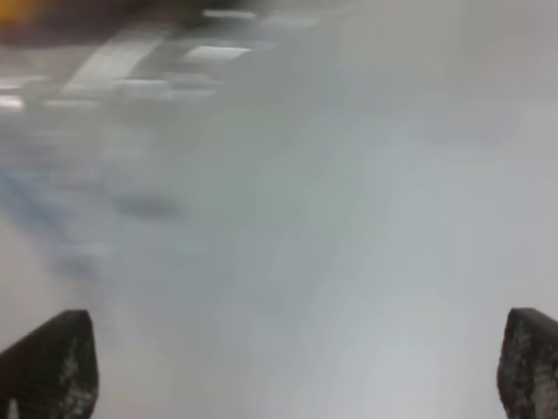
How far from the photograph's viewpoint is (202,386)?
0.308m

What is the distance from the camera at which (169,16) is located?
24.3 cm

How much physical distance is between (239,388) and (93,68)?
0.188 m

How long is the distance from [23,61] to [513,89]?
0.774 feet

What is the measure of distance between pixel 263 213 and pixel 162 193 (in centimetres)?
5.7

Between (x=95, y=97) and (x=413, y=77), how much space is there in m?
0.159

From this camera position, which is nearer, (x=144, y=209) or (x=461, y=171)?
(x=461, y=171)

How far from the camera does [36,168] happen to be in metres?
0.297

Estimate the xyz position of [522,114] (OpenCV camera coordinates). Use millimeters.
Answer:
(92, -37, 198)

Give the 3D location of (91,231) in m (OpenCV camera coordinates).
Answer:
(-0.105, 0.011, 0.300)

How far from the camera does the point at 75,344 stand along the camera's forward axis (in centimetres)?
10.9

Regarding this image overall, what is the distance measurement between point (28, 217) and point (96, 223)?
0.047m

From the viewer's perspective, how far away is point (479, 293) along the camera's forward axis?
0.744ft

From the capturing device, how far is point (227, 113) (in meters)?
0.250

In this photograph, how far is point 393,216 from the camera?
0.231m

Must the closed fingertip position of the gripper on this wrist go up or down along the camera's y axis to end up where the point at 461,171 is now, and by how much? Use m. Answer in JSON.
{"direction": "up", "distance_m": 0.047}

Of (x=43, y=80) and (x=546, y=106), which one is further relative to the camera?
(x=43, y=80)

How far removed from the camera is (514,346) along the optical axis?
112 mm

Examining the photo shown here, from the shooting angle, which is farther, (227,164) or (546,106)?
(227,164)

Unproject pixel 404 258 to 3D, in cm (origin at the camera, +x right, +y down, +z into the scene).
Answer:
(5.7, 2.1, 23.5)

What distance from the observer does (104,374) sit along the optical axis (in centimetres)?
33.4

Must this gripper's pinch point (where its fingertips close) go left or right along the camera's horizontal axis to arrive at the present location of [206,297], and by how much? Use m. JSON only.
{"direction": "left", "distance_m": 0.043}

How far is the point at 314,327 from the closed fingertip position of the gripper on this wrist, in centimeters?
15.0

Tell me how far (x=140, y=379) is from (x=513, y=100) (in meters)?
0.256

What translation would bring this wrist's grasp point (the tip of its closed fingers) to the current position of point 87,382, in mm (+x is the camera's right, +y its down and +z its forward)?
(-46, 6, -4)
